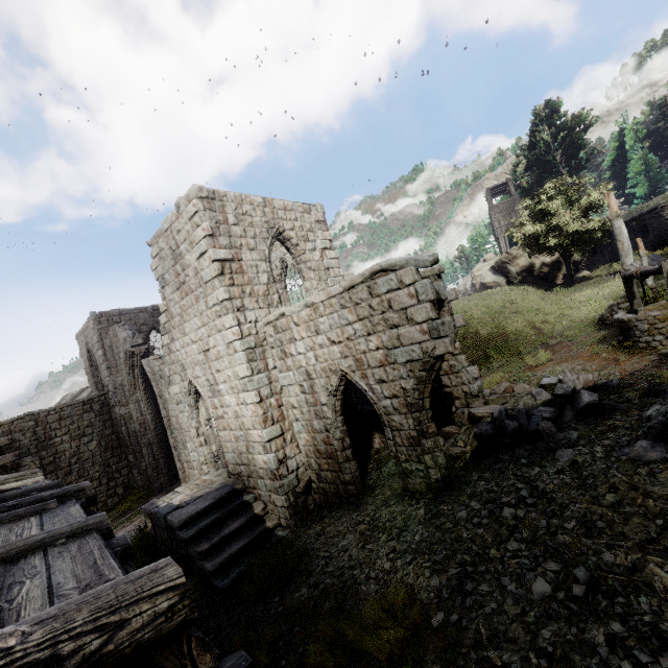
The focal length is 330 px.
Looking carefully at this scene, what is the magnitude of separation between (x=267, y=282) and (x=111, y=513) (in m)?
16.1

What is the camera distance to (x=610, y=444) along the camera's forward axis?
6.51m

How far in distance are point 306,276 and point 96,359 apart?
1544cm

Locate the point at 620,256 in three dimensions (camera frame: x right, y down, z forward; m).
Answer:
(16.90, -4.59, 19.70)

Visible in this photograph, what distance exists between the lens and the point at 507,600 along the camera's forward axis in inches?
186

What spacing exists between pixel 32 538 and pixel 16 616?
152cm

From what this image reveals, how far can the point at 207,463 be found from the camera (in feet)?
44.7

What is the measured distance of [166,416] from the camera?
15125 mm

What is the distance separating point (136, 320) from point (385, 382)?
18.2 metres

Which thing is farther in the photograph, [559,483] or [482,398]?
[482,398]

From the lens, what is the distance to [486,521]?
6.22 meters

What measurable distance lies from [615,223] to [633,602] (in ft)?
72.7

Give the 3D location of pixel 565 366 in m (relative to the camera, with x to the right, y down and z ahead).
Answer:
(7.42, 1.06, 10.72)

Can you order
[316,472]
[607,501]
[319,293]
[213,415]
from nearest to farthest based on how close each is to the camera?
[607,501] → [319,293] → [316,472] → [213,415]

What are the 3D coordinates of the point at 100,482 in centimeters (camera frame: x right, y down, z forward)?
(-1300, 829, 1861)

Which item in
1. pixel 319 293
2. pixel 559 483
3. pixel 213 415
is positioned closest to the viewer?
pixel 559 483

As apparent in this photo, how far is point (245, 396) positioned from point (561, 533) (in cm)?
833

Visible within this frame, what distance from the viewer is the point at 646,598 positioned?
3957mm

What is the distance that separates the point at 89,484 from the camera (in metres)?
5.41

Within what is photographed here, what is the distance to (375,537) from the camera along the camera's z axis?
7.50 meters

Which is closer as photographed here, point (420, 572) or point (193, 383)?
point (420, 572)

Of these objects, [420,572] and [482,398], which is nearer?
[420,572]

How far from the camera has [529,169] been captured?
142ft
